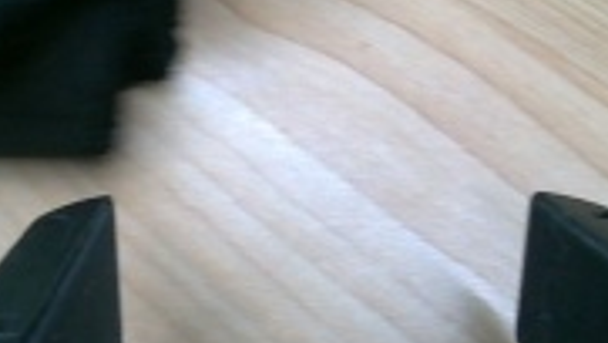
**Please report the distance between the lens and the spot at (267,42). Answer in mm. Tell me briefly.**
Depth: 140 mm.

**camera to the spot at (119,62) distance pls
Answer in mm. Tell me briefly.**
That's 130 mm.

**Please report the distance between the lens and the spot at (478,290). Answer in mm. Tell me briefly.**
Maybe 117 mm.

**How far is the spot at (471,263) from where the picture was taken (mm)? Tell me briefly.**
119 mm or so.

